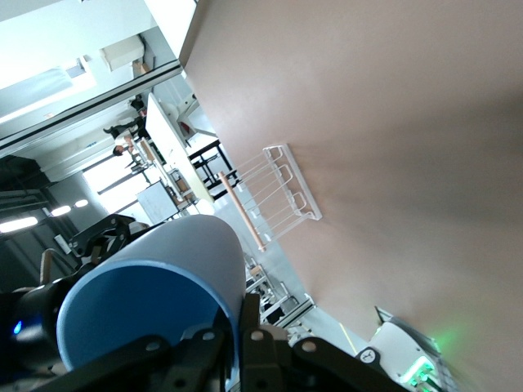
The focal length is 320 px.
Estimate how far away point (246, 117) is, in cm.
94.2
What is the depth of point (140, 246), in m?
0.141
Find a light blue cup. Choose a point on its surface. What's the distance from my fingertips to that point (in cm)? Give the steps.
Where the fingertips would meet: pixel (242, 312), depth ≈ 16.4 cm
Light blue cup: pixel (164, 286), depth ≈ 20.2 cm
Forward = object depth - fingertip depth = 20.2 - 16.4 = 3.8 cm
Right of the fingertips ≈ -5.3 cm
Down from the fingertips ≈ -0.3 cm
Straight-line distance = √(forward² + right² + down²) = √(3.8² + (-5.3)² + (-0.3)²) = 6.5 cm
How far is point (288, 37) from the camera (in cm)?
56.9
